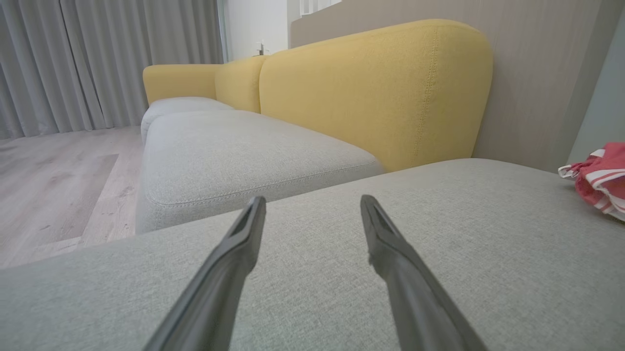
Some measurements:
Q: Estimate how far the surface at (161, 72) lies from the surface at (148, 274) in the physical scene. Tell me briefly.
A: Close to 2.731 m.
Q: I want to know how far the surface at (148, 274) is from the camera. Tell me briefly.
A: 0.182 m, roughly.
Q: Farther one, the surface at (416, 163) or the surface at (318, 238)? Answer in a sentence.
A: It would be the surface at (416, 163).
Q: Report the depth value at the surface at (260, 327). Answer in a sentence.
A: Its depth is about 0.138 m.
Q: At what distance from the camera does the surface at (104, 120) appear? Tell me briefly.
A: Somewhere near 2.665 m.
Q: Which is closest to the camera between the surface at (99, 306) and the surface at (161, 72)? Answer in a sentence.
A: The closer one is the surface at (99, 306).
